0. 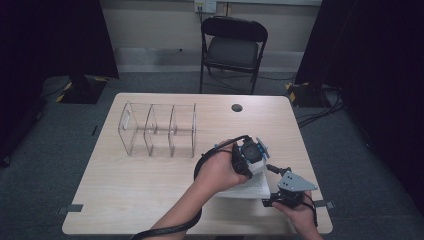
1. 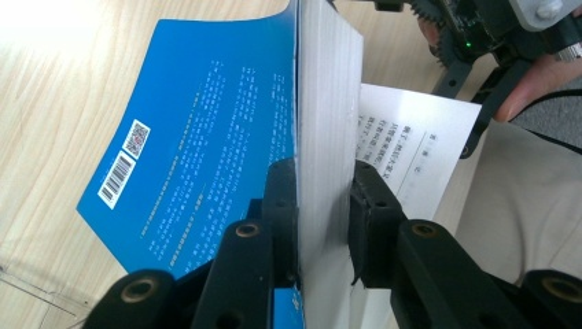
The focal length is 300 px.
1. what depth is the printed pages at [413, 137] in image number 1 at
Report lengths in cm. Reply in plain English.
I'd say 15 centimeters.
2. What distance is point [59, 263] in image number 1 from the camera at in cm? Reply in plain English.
Depth: 26 centimeters.
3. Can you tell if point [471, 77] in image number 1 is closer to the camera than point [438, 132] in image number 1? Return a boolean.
False
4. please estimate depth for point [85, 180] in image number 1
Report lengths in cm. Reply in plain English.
About 27 centimeters.
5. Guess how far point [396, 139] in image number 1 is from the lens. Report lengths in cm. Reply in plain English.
The camera is 15 centimeters from point [396, 139] in image number 1.
